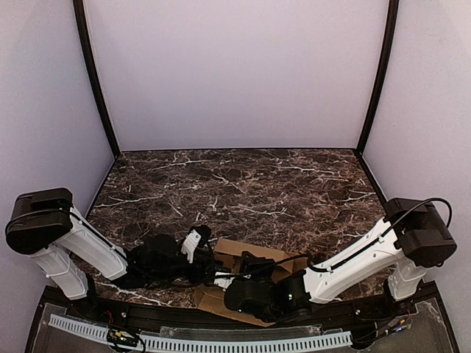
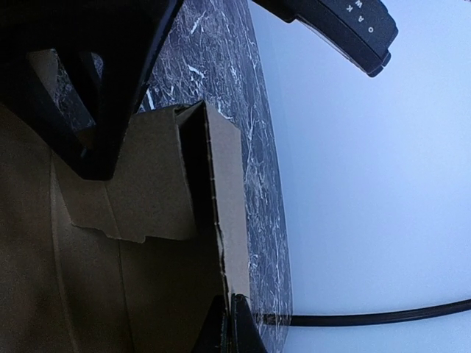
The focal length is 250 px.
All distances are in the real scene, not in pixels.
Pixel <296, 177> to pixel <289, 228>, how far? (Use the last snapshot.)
158 millimeters
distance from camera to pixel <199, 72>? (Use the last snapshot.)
294 millimeters
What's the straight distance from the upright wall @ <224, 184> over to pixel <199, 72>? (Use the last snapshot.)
240 millimeters
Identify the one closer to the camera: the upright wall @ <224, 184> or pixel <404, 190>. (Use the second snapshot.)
the upright wall @ <224, 184>
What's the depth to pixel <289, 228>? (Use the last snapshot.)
724 millimeters
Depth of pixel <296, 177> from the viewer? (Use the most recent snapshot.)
685 millimeters
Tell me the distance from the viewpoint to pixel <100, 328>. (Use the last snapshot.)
128 millimeters
